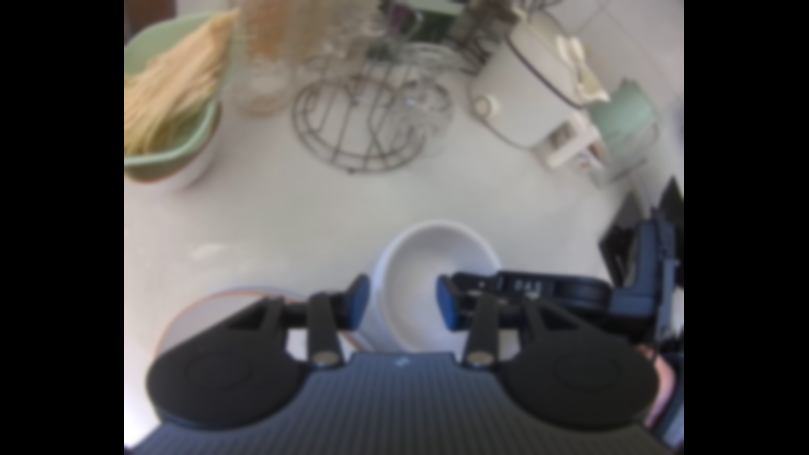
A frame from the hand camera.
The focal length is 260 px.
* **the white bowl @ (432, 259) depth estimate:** 248 millimeters
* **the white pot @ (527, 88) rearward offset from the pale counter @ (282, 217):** 78 millimeters
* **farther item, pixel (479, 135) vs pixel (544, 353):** Pixel (479, 135)
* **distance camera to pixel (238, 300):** 149 millimeters
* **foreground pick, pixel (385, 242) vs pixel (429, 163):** Pixel (385, 242)
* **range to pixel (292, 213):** 235 millimeters
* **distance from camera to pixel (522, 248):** 326 millimeters
